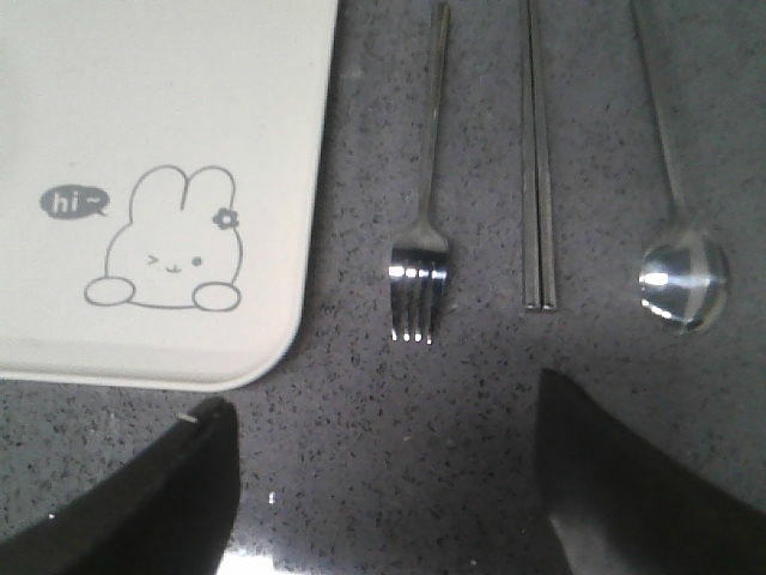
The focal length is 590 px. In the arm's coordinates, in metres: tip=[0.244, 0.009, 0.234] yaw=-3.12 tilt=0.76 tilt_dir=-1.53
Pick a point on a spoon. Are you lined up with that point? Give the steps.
Spoon: pixel (682, 277)
Spot straight below the gripper: (401, 479)
Gap right in the picture ≈ 0.121 m
Gap up in the picture ≈ 0.078 m
Picture right, in the arm's axes = (cos(yaw), sin(yaw)) = (cos(-3.12), sin(-3.12)) = (-1.000, -0.022)
Picture up, in the arm's axes = (-sin(yaw), cos(yaw)) = (0.022, -1.000)
Move = gap right · picture right + gap up · picture up = 0.121 · (-1.000, -0.022) + 0.078 · (0.022, -1.000) = (-0.119, -0.081) m
Target = tip + move = (0.244, 0.009) + (-0.119, -0.081) = (0.125, -0.072) m
Length of the move = √((-0.119)² + (-0.081)²) = 0.144 m
Lined up (within 0.02 m)? 0.144 ≥ 0.02, so no
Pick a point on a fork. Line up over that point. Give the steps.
Fork: pixel (423, 265)
Spot straight below the gripper: (401, 479)
Gap right in the picture ≈ 0.012 m
Gap up in the picture ≈ 0.087 m
Picture right, in the arm's axes = (cos(yaw), sin(yaw)) = (cos(-3.12), sin(-3.12)) = (-1.000, -0.022)
Picture up, in the arm's axes = (-sin(yaw), cos(yaw)) = (0.022, -1.000)
Move = gap right · picture right + gap up · picture up = 0.012 · (-1.000, -0.022) + 0.087 · (0.022, -1.000) = (-0.010, -0.087) m
Target = tip + move = (0.244, 0.009) + (-0.010, -0.087) = (0.234, -0.078) m
Length of the move = √((-0.010)² + (-0.087)²) = 0.088 m
Lined up to begin with (within 0.02 m)? 0.088 ≥ 0.02, so no
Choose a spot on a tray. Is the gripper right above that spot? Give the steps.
Tray: pixel (180, 144)
Spot straight below the gripper: (401, 479)
Gap right in the picture ≈ -0.101 m
Gap up in the picture ≈ 0.153 m
Picture right, in the arm's axes = (cos(yaw), sin(yaw)) = (cos(-3.12), sin(-3.12)) = (-1.000, -0.022)
Picture up, in the arm's axes = (-sin(yaw), cos(yaw)) = (0.022, -1.000)
Move = gap right · picture right + gap up · picture up = -0.101 · (-1.000, -0.022) + 0.153 · (0.022, -1.000) = (0.104, -0.151) m
Target = tip + move = (0.244, 0.009) + (0.104, -0.151) = (0.348, -0.142) m
Length of the move = √(0.104² + (-0.151)²) = 0.183 m
Lined up (within 0.02 m)? 0.183 ≥ 0.02, so no
